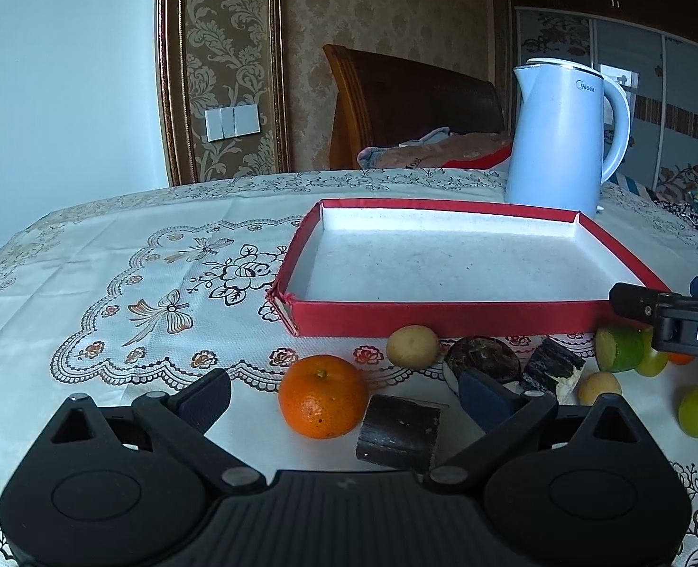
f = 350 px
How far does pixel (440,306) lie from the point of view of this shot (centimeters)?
20.9
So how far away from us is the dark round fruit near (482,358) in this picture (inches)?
7.1
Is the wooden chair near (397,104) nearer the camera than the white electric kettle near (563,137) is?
No.
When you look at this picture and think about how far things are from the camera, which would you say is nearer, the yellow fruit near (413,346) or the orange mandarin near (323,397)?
orange mandarin
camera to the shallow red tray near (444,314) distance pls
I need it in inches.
8.4
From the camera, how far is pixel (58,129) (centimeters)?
59.2
